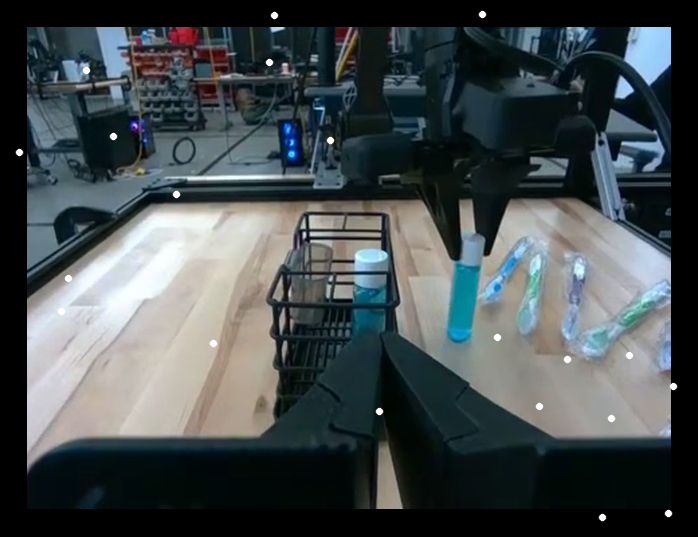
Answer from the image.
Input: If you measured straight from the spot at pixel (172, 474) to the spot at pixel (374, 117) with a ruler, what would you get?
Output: 69.0 centimetres
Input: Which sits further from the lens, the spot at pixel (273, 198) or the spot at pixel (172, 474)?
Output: the spot at pixel (273, 198)
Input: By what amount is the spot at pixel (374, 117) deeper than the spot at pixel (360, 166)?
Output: 34.2 centimetres
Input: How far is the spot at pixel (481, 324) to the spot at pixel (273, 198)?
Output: 47.6 centimetres
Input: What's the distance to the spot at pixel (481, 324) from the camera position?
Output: 45.9 centimetres
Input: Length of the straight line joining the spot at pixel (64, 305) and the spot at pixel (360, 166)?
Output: 39.5 centimetres
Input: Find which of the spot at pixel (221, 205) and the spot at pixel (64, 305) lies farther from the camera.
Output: the spot at pixel (221, 205)
